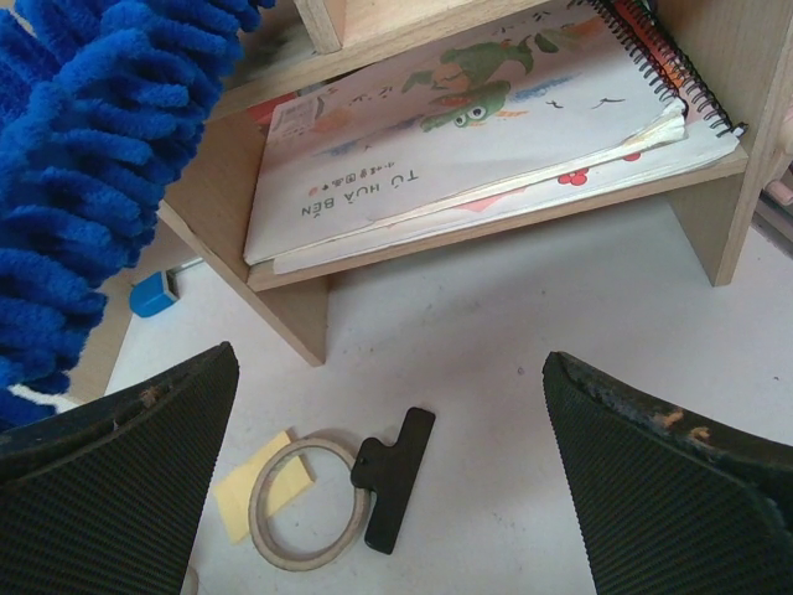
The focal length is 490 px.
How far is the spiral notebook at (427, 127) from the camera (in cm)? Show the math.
Real size ≈ 28.1 cm
Endpoints: (259, 178), (651, 60)
Size in pixels = √((651 - 259)² + (178 - 60)²) = 409 px
Distance from the camera = focal length · real size / size in pixels = 490 · 28.1 / 409 = 33.7 cm
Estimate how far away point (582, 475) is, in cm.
12.1
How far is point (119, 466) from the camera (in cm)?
8.6
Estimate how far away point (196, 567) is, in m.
0.367
